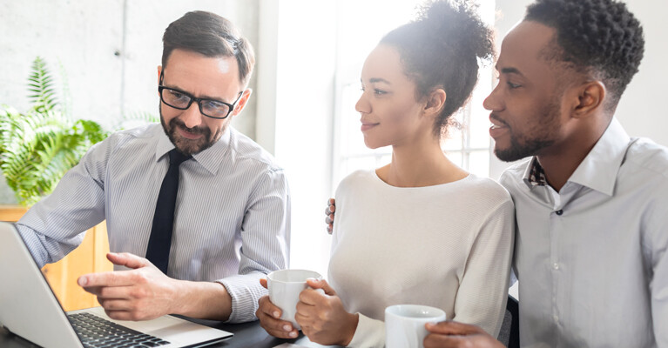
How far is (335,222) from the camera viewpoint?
1471 mm

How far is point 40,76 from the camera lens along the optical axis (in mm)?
2980

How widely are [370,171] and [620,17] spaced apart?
2.37ft

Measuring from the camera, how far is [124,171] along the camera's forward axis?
1577 mm

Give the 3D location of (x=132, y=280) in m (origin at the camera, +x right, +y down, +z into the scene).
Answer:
(-0.40, 0.21, 0.99)

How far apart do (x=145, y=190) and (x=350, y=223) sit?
666mm

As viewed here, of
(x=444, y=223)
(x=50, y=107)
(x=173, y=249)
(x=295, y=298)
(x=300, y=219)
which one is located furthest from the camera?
(x=300, y=219)

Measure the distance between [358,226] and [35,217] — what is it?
3.19 ft

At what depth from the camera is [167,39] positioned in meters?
1.50

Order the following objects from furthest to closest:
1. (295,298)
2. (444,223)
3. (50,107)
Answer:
(50,107), (444,223), (295,298)

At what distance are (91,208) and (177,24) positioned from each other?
65 cm

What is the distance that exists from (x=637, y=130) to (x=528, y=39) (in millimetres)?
619

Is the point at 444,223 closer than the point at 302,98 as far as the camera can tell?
Yes

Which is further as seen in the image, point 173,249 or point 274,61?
point 274,61

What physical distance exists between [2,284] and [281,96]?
9.51ft

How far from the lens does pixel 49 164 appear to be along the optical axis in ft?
8.95

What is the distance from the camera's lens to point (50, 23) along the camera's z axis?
3184mm

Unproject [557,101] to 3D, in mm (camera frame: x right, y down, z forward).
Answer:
(460, -150, 1031)

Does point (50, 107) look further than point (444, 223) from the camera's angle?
Yes

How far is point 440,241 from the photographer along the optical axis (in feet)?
3.79

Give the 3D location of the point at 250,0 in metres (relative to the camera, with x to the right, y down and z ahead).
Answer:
(-0.67, -1.38, 3.99)

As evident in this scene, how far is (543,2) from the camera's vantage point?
1081 mm

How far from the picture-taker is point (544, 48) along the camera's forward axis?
1.03m
